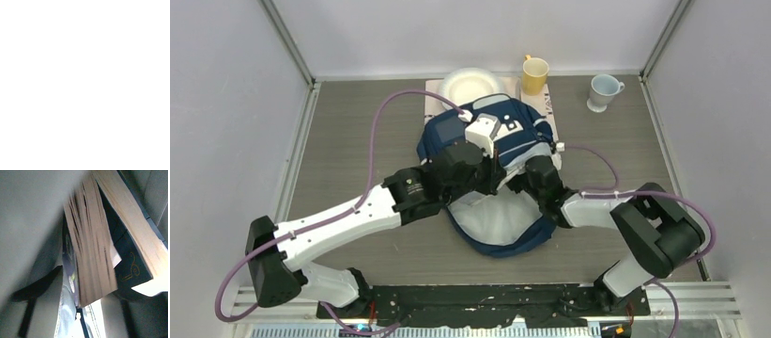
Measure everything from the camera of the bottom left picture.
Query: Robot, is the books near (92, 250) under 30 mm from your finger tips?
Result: no
